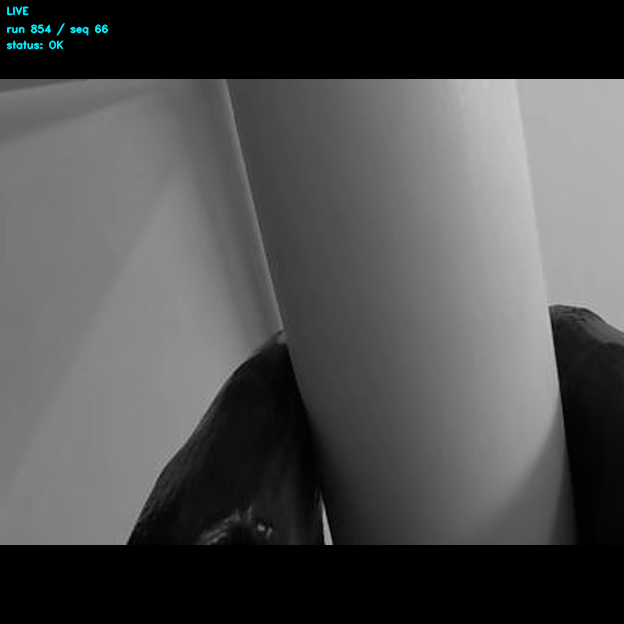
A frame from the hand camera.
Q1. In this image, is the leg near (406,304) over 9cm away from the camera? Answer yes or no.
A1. no

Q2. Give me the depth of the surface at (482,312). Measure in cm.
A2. about 6.3cm

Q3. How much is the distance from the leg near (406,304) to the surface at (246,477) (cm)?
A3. about 2.3cm

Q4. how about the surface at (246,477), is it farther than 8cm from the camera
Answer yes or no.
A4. no

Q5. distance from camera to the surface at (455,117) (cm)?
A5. about 6.1cm

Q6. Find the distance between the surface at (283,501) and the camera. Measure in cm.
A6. about 6.4cm

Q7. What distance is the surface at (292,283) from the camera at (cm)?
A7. about 7.0cm

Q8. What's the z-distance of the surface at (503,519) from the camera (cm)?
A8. about 6.6cm

